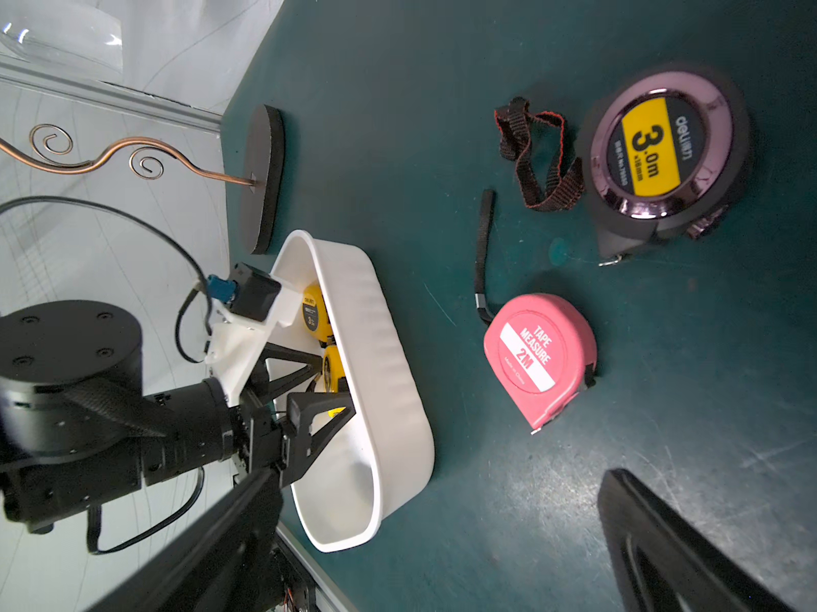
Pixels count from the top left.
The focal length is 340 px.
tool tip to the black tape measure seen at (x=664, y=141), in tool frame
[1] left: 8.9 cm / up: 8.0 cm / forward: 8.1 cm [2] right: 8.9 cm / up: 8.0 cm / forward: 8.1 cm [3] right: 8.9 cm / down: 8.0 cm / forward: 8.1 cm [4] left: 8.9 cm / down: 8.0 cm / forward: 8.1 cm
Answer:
2
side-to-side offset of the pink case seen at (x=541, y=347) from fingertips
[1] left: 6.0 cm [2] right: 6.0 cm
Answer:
2
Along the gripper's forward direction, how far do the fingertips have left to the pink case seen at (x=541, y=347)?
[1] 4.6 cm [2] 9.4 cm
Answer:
2
